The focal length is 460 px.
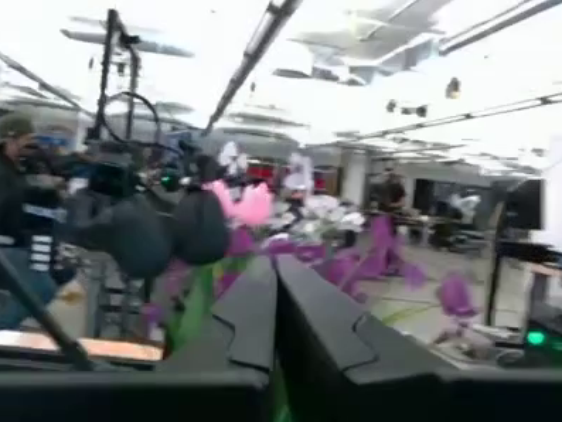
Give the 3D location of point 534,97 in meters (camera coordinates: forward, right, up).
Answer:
(5.172, 2.637, 1.203)

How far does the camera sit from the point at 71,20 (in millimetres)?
4653

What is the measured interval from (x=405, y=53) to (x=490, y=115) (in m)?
1.14

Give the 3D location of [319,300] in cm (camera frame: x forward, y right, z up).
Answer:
(8.2, 0.6, -1.6)

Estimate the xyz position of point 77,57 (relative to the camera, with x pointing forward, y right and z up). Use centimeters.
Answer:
(477.4, -224.2, 169.3)

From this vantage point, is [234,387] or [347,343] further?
[347,343]

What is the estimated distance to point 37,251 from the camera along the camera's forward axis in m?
1.99

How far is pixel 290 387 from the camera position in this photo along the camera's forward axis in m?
0.09

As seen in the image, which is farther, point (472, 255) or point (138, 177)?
point (472, 255)

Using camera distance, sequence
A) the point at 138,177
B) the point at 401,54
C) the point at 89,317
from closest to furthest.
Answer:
the point at 138,177 → the point at 89,317 → the point at 401,54

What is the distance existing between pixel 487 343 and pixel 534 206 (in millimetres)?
1144

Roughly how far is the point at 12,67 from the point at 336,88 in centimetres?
358.6

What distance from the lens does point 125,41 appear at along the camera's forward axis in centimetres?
234.5

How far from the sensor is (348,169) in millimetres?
5432

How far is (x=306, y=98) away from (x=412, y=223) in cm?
185.6

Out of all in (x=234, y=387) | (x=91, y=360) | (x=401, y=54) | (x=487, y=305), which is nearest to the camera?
(x=234, y=387)

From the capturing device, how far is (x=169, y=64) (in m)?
4.94

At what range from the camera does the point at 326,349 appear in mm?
67

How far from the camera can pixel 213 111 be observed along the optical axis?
16.744 ft

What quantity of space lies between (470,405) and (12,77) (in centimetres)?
553.9

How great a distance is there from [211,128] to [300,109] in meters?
1.05

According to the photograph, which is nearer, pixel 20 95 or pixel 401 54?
pixel 20 95

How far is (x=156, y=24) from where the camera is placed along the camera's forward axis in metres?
4.86
